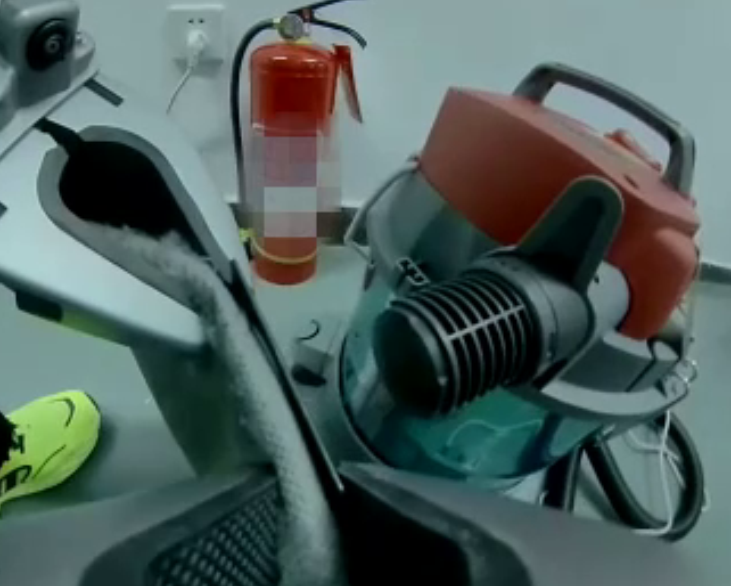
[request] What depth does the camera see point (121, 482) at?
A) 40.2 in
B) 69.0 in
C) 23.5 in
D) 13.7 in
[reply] D
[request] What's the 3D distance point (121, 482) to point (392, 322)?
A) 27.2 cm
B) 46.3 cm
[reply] B
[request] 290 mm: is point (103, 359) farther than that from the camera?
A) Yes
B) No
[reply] A
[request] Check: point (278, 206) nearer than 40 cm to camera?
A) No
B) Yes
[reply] A
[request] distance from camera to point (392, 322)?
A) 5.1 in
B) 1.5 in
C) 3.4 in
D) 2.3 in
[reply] A
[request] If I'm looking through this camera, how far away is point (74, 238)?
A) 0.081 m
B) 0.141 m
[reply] A
